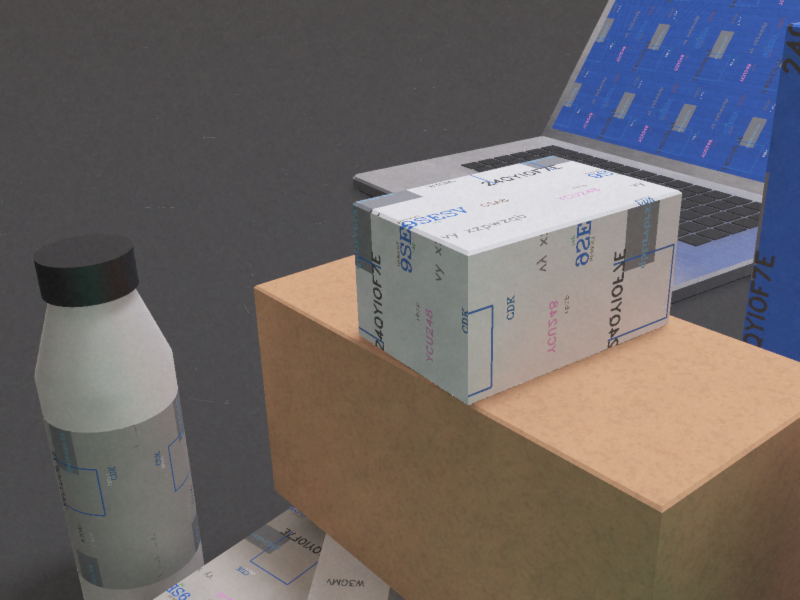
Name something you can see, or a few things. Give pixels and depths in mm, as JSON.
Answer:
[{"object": "box", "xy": [513, 271], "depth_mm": 216}]

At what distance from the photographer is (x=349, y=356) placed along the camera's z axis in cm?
26.3

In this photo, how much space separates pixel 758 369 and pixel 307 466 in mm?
150

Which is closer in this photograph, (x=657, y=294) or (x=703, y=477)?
(x=703, y=477)

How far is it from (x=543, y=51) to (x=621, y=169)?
0.766 metres

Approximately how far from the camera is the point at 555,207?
0.766 ft

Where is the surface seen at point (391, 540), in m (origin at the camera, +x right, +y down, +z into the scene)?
(-0.003, 0.074, 0.274)

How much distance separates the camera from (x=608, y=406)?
22.1 cm

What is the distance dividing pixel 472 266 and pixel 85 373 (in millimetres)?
136

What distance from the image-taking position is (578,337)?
0.238 metres

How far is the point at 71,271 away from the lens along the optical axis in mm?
266

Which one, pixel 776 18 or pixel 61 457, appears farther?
pixel 776 18

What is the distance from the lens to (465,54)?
147.0cm

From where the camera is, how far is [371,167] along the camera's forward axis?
0.849 meters

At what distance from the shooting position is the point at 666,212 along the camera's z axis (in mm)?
243

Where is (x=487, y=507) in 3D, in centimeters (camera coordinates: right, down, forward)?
(2.3, 5.4, 23.0)

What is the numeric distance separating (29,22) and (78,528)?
210.5 centimetres

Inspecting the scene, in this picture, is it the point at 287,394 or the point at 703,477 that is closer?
the point at 703,477
